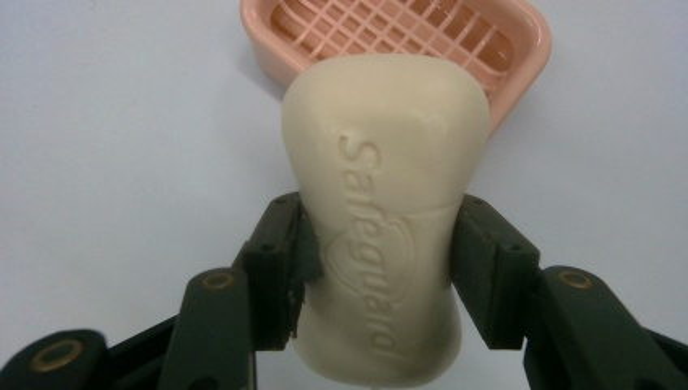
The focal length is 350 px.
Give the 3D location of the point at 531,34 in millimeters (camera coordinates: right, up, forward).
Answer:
(78, 67, 146)

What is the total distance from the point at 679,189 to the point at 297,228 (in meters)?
0.199

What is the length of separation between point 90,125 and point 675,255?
0.300 m

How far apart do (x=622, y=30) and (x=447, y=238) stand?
17.9 cm

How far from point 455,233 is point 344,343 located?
0.041 m

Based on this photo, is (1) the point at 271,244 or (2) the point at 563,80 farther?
(2) the point at 563,80

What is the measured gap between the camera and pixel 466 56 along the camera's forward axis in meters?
0.170

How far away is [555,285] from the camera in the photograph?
66mm

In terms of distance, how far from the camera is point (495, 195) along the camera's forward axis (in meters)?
0.176

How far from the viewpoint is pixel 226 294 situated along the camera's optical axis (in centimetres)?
6.4

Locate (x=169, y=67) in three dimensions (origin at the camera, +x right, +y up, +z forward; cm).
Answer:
(-8.9, 6.5, 18.0)

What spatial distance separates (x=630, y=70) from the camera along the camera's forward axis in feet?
0.589

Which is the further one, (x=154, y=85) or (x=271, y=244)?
(x=154, y=85)

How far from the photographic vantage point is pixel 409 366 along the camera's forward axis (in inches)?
3.60

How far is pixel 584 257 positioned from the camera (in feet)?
0.569

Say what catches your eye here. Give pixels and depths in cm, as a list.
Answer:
- pink soap dish (520, 49): 15.3 cm

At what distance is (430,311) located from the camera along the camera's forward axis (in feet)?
0.292
